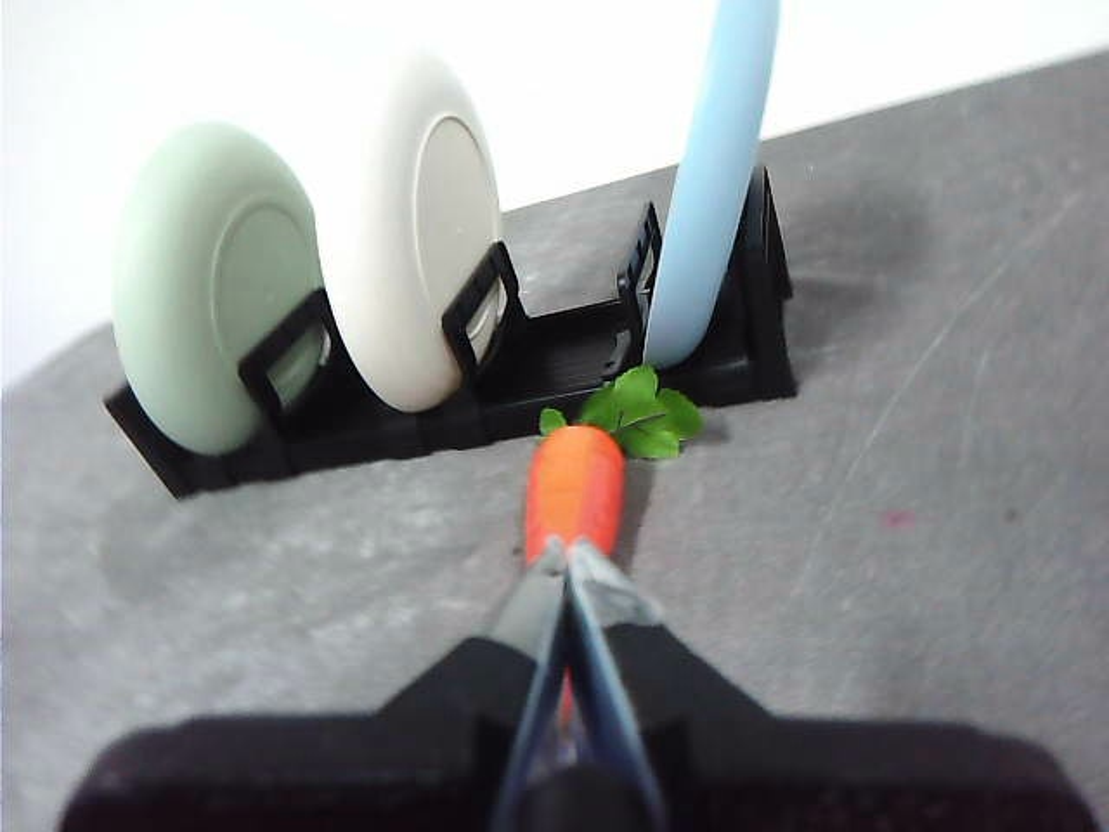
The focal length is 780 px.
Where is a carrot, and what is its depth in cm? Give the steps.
Pixel: (576, 481)
Endpoints: (527, 494), (622, 494)
Span in pixels = 622 − 527 = 95 px
Actual span ≈ 4.0 cm
Distance = focal length × actual span ÷ span in pixels = 780 × 4.0 ÷ 95 = 32.8 cm
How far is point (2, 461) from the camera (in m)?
0.704
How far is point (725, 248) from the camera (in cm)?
32.0
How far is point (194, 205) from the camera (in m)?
0.404
